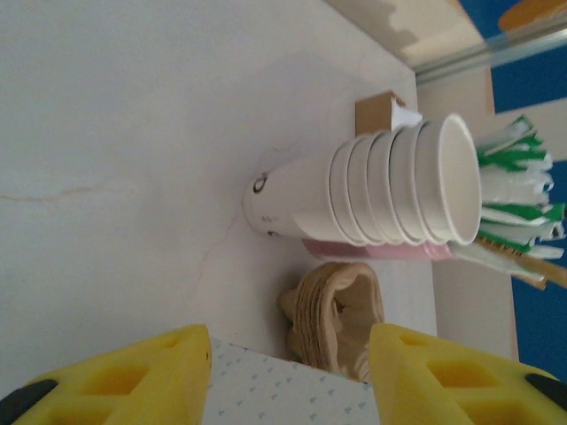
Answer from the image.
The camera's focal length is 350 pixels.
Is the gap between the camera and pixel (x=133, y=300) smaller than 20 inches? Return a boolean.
true
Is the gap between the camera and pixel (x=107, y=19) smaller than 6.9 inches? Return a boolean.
false
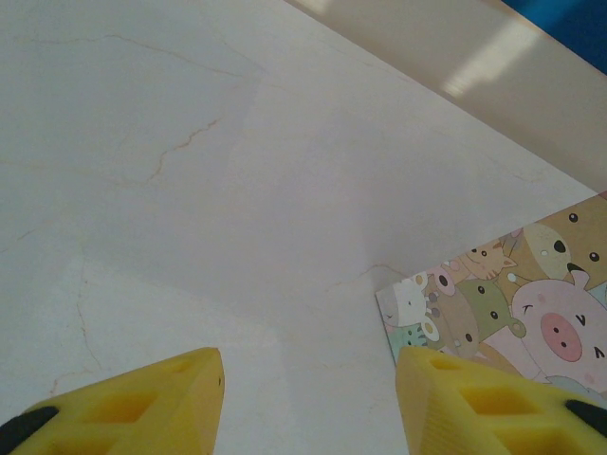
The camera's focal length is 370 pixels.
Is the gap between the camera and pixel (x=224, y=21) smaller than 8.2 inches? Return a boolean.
false
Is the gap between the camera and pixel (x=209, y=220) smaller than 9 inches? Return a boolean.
false
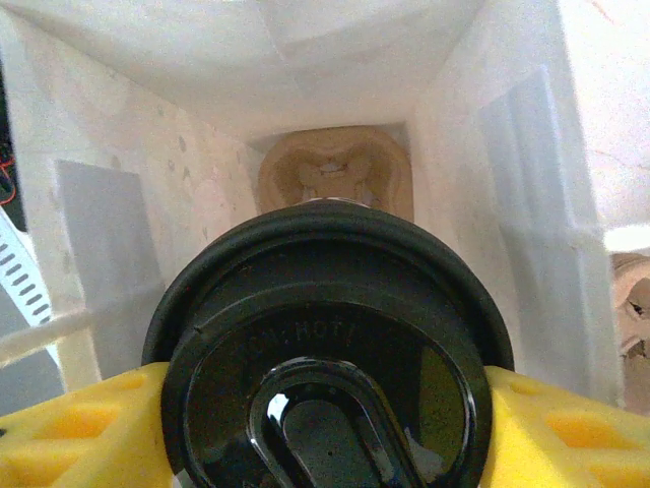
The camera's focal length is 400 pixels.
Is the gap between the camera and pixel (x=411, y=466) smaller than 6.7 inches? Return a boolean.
true
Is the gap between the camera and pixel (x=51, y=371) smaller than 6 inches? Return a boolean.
false
